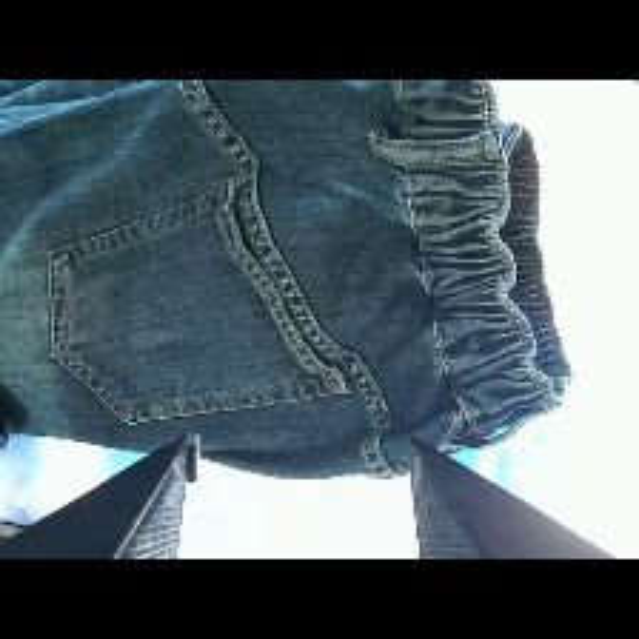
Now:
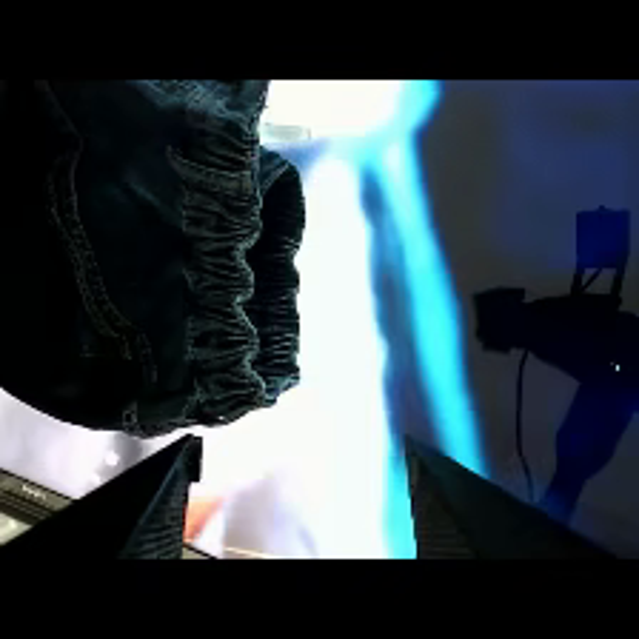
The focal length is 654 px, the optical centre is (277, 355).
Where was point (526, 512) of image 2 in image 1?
on the gripper
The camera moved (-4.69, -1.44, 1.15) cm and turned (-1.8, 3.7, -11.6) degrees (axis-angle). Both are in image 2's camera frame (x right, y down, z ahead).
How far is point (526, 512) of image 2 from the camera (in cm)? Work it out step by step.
In image 1: it moves with the camera, so can't triangulate
Depth ≈ 12.1 cm
